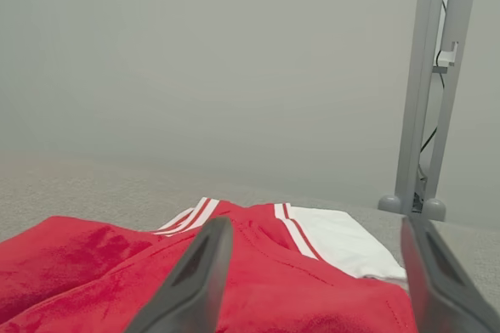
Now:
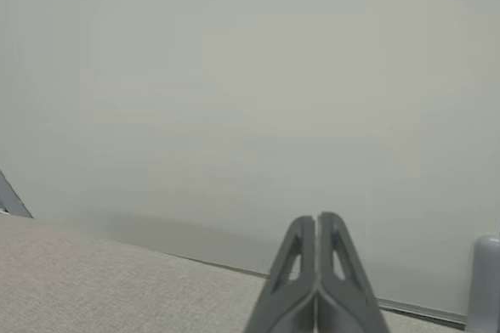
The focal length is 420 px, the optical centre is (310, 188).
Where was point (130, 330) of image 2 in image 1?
[171, 186]
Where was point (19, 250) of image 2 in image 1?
[72, 158]
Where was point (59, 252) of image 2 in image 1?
[104, 160]
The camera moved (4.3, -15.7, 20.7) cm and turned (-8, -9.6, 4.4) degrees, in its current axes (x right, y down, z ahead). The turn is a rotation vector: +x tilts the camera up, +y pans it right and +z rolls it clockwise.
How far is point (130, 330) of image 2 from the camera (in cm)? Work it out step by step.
Same point in image 1: (171, 186)
Lens distortion: small
With the camera's turn undone = (171, 186) rotated by (8, 9.6, -4.4) degrees = (243, 136)
Parallax in y = 136 - 330 = -194 px
Pixels from centre = 136 - 188 = -52 px
Depth = (focal length * move down - pixels from centre * move ahead) / parallax = (420 * (-15.7) - (-52) * 20.7) / (-194) = (-6594 - (-1076.4)) / (-194) = -5517.6 / (-194) = 28.4 cm
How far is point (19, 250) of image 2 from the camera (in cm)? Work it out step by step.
Same point in image 1: (72, 158)
Lens distortion: small
With the camera's turn undone = (72, 158) rotated by (8, 9.6, -4.4) degrees = (151, 117)
Parallax in y = 117 - 250 = -133 px
Pixels from centre = 117 - 188 = -71 px
Depth = (focal length * move down - pixels from centre * move ahead) / parallax = (420 * (-15.7) - (-71) * 20.7) / (-133) = (-6594 - (-1469.7)) / (-133) = -5124.3 / (-133) = 38.5 cm
